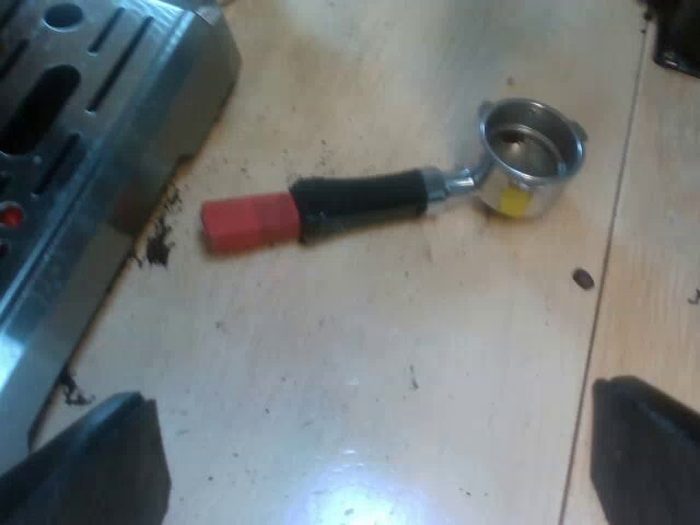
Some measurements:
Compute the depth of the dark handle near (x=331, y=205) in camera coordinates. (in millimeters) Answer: 339 millimeters
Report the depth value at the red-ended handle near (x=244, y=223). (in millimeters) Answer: 330 millimeters
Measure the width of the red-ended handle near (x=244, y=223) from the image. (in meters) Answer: 0.027 meters
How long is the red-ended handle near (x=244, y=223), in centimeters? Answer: 4.7 centimeters
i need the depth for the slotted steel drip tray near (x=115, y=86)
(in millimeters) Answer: 318 millimeters
